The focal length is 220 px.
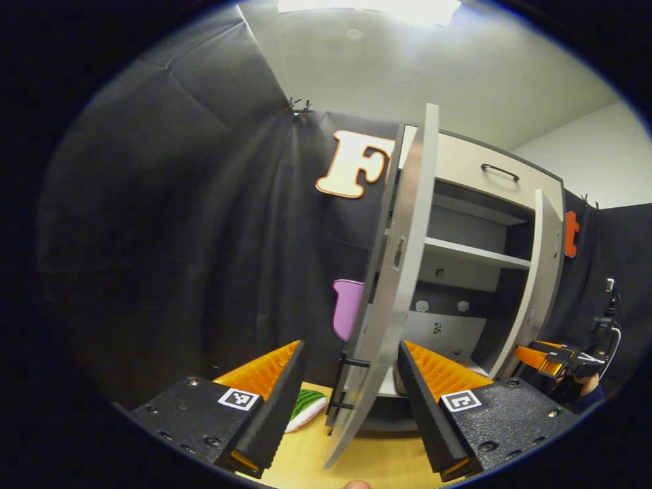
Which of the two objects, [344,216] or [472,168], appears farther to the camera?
[344,216]

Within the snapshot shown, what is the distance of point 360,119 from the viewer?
796 mm

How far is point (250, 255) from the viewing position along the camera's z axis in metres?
0.698

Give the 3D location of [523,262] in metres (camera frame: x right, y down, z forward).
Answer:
(0.462, 0.047, 0.355)

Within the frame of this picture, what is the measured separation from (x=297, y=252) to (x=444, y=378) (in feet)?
2.275

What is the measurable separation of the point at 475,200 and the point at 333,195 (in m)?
0.461

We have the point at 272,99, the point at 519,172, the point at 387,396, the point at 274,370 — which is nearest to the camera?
the point at 274,370

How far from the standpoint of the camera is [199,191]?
0.434m

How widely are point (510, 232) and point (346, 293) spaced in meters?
0.653

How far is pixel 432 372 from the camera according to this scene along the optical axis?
0.290ft

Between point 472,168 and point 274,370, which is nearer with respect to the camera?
point 274,370

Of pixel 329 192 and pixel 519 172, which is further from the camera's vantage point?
pixel 329 192

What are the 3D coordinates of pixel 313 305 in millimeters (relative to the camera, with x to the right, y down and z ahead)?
(-49, 248, 746)

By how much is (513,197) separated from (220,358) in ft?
3.096

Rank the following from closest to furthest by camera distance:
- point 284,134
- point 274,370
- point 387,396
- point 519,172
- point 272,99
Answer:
point 274,370
point 519,172
point 387,396
point 272,99
point 284,134

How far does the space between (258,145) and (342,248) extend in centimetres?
49.7

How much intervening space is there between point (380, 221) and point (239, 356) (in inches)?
27.26

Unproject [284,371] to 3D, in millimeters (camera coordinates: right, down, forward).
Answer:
(-25, 77, 98)

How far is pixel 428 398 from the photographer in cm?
6.6

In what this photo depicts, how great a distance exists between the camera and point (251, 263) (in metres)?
0.700

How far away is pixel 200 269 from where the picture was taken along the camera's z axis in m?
0.482

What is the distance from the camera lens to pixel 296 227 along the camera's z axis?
0.755 metres

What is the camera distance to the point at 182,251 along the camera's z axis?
0.412 meters
